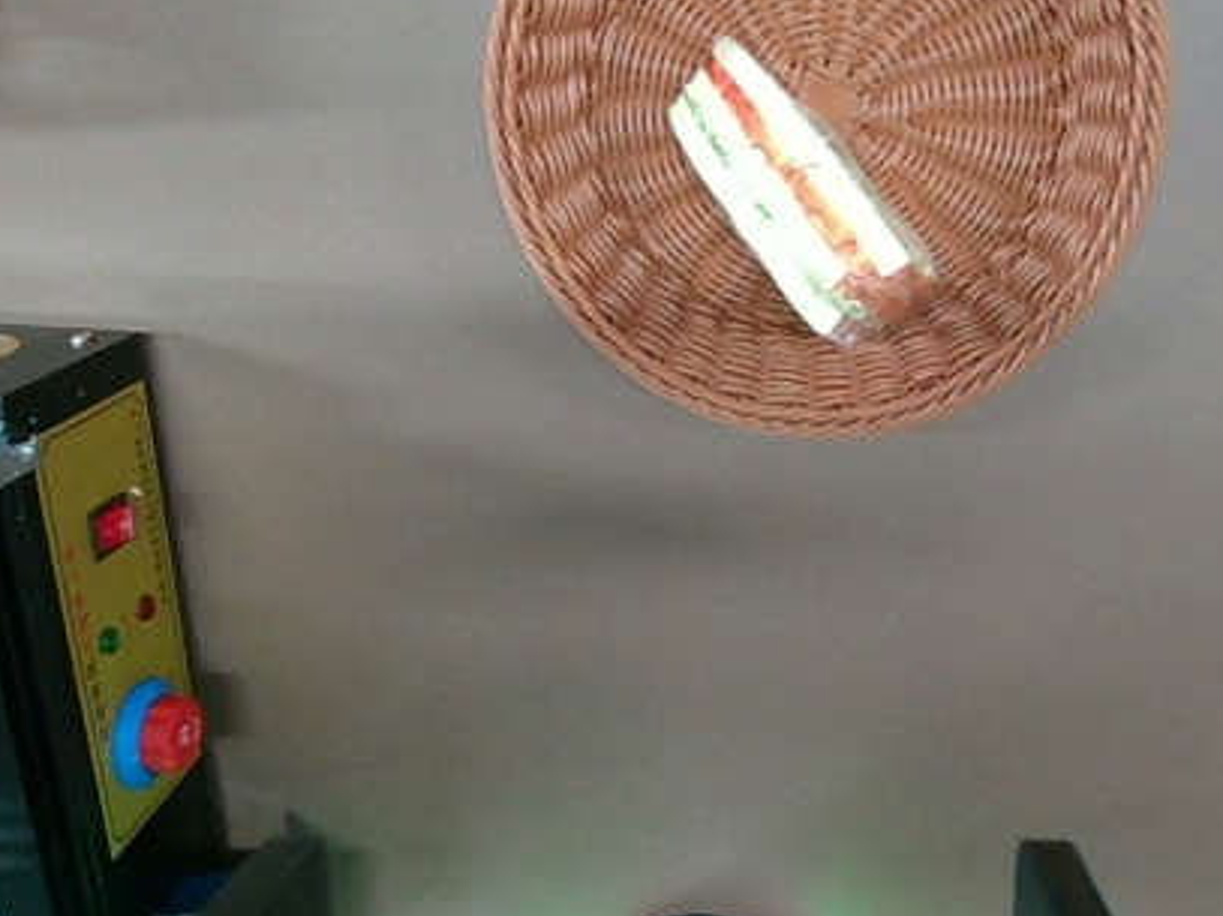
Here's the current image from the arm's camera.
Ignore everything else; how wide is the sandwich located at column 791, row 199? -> 5.5 cm
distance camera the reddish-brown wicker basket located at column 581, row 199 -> 54.9 cm
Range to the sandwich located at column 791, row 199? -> 47.8 cm
